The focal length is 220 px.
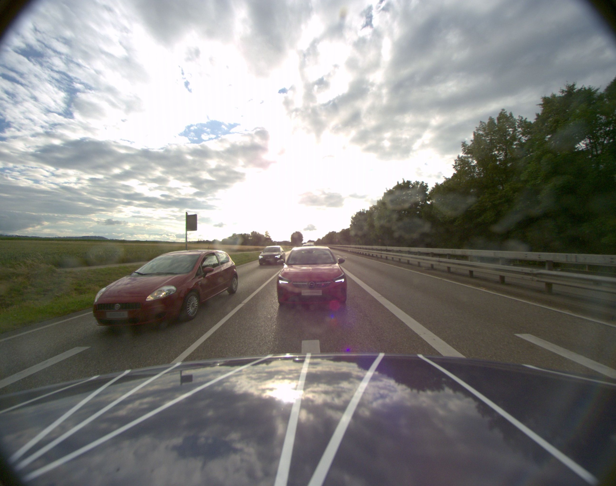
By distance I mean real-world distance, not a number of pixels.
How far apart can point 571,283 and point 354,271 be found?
26.3 ft

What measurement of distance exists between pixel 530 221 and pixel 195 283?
926 inches

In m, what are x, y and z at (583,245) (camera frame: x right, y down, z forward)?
(19.22, 0.01, 15.16)

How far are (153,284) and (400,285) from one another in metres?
7.62

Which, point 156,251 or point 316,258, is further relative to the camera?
point 156,251

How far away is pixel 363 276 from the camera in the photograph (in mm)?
10524

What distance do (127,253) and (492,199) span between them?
103 ft

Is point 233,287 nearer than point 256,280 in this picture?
Yes

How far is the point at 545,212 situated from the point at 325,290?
20416 mm

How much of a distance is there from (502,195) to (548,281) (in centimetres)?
1706

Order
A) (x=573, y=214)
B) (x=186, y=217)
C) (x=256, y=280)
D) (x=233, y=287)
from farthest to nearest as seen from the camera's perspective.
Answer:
(x=573, y=214)
(x=186, y=217)
(x=256, y=280)
(x=233, y=287)

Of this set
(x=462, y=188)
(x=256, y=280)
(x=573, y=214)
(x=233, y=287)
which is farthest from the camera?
(x=462, y=188)

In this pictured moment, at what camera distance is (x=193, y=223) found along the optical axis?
13.2m

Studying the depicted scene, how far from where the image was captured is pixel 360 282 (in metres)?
8.91

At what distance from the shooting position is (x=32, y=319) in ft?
17.9

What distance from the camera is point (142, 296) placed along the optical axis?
3976 mm

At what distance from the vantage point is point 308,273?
528 centimetres

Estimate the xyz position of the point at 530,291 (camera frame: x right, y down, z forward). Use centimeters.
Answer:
(673, 139, 657)

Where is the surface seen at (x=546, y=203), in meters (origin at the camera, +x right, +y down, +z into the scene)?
(15.74, -2.78, 14.34)

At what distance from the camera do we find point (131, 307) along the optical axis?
372cm

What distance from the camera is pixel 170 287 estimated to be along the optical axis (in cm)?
431

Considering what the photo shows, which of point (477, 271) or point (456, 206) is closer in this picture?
point (477, 271)

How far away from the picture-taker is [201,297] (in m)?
5.04
